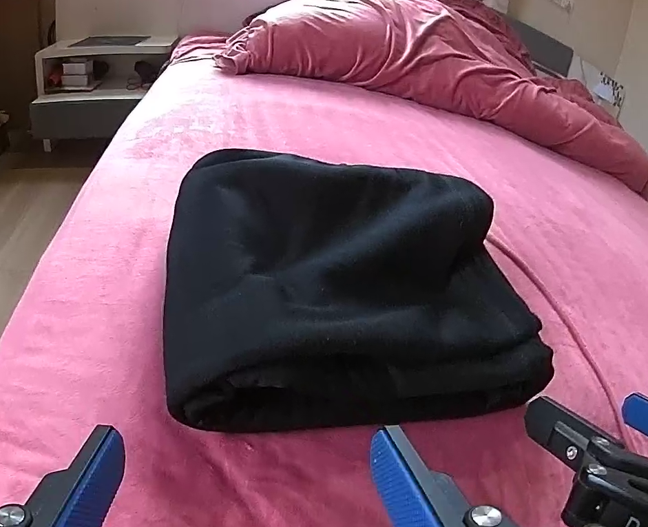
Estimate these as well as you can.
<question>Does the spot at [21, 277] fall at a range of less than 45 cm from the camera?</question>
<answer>No</answer>
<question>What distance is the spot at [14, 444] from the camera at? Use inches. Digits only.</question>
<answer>7.8</answer>
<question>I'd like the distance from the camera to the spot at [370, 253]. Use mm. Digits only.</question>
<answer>303</answer>
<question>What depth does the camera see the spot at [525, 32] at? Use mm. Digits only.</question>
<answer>1652</answer>
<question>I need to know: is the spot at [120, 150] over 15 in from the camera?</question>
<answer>Yes</answer>
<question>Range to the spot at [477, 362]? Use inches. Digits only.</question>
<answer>10.5</answer>
